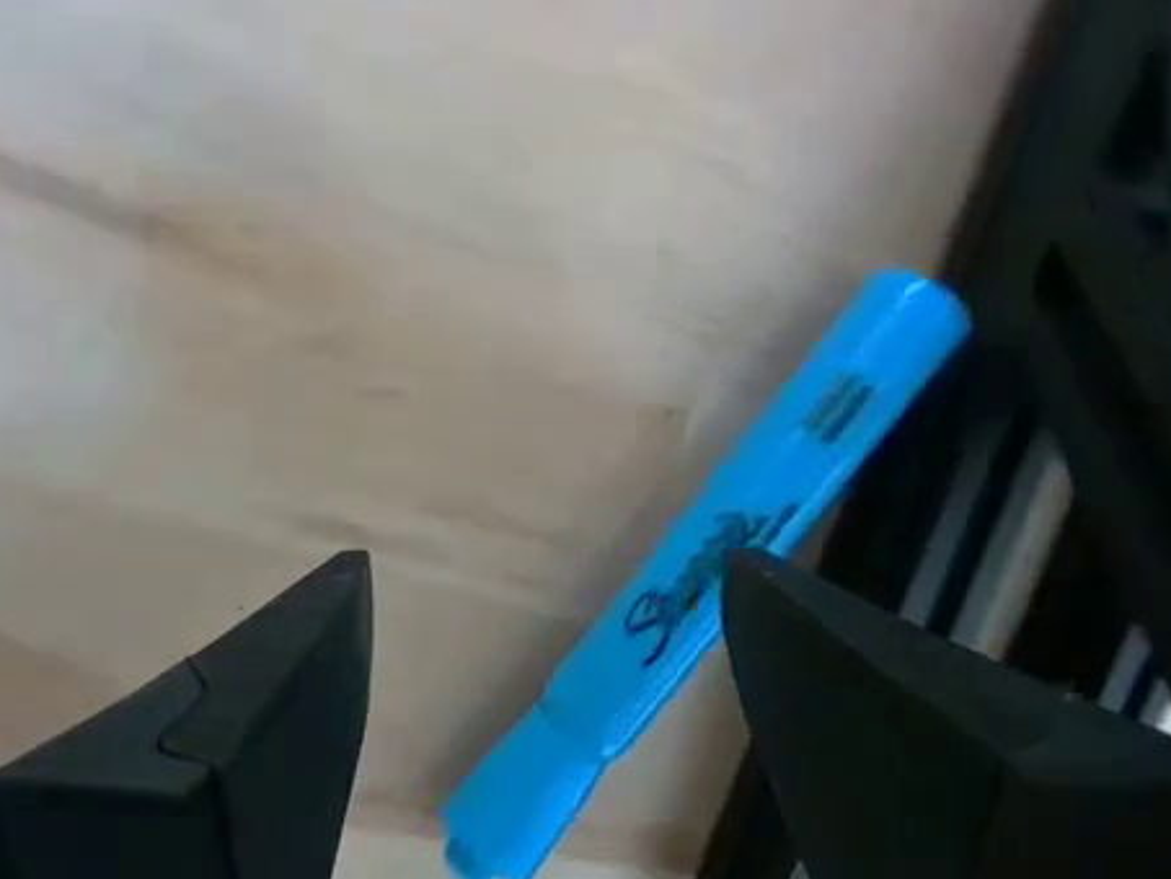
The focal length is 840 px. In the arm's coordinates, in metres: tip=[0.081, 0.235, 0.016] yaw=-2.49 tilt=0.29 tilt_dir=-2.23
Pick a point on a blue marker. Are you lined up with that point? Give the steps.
Blue marker: at (699, 611)
Going straight down, the gripper lands at: (515, 532)
Offset right in the picture: about 0.027 m
Offset up in the picture: about -0.011 m
Picture right, in the arm's axes = (cos(yaw), sin(yaw)) = (cos(-2.49), sin(-2.49)) = (-0.795, -0.606)
Picture up, in the arm's axes = (-sin(yaw), cos(yaw)) = (0.606, -0.795)
Move = offset right * picture right + offset up * picture up = 0.027 * (-0.795, -0.606) + (-0.011) * (0.606, -0.795) = (-0.028, -0.008) m
Goal = tip + move = (0.081, 0.235) + (-0.028, -0.008) = (0.053, 0.227) m
Length of the move = sqrt((-0.028)^2 + (-0.008)^2) = 0.029 m
Lined up (within 0.02 m)? 0.029 >= 0.02, so no
